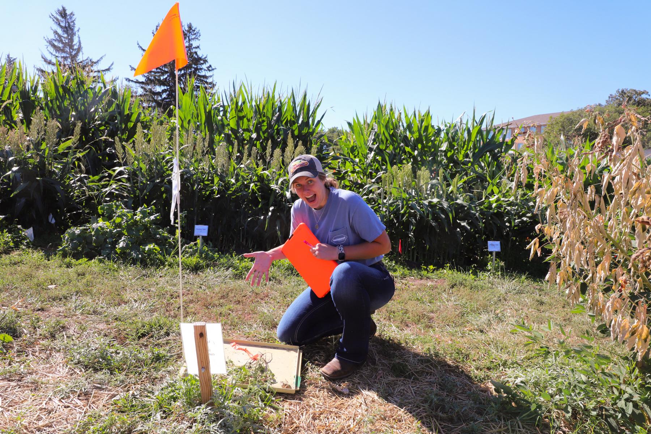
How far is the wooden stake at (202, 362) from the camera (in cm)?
184.2
